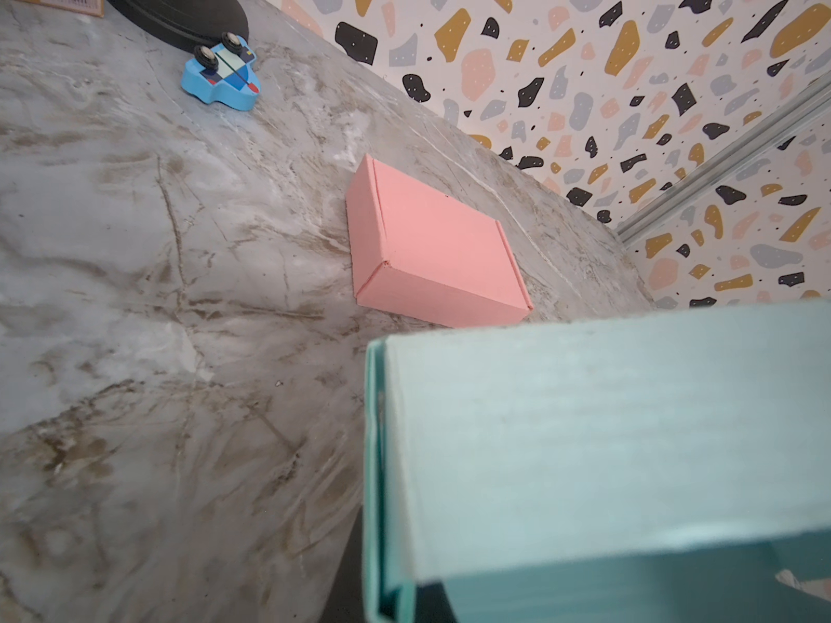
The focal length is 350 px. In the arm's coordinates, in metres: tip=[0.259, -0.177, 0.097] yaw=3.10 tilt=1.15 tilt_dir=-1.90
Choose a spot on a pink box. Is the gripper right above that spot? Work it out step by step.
Pink box: pixel (434, 262)
Going straight down, the gripper lands at: (382, 530)
Error right in the picture ≈ 0.075 m
Error up in the picture ≈ 0.168 m
Picture right, in the arm's axes = (cos(yaw), sin(yaw)) = (cos(3.10), sin(3.10)) = (-0.999, 0.042)
Picture up, in the arm's axes = (-sin(yaw), cos(yaw)) = (-0.042, -0.999)
Move = error right × picture right + error up × picture up = 0.075 × (-0.999, 0.042) + 0.168 × (-0.042, -0.999) = (-0.082, -0.165) m
New position = tip + move = (0.259, -0.177) + (-0.082, -0.165) = (0.177, -0.342) m
Length of the move = √((-0.082)² + (-0.165)²) = 0.184 m
Lined up (within 0.02 m)? 0.184 ≥ 0.02, so no
